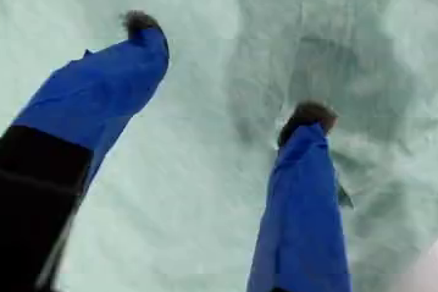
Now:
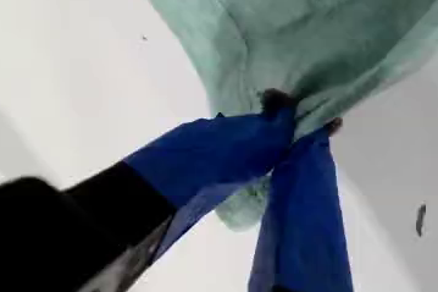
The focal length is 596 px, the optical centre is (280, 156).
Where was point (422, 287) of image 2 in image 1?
out of view
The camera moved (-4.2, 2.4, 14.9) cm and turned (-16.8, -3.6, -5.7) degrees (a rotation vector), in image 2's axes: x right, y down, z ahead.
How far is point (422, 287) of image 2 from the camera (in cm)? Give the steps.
Same point in image 1: out of view, so can't triangulate
Estimated depth ≈ 18.6 cm
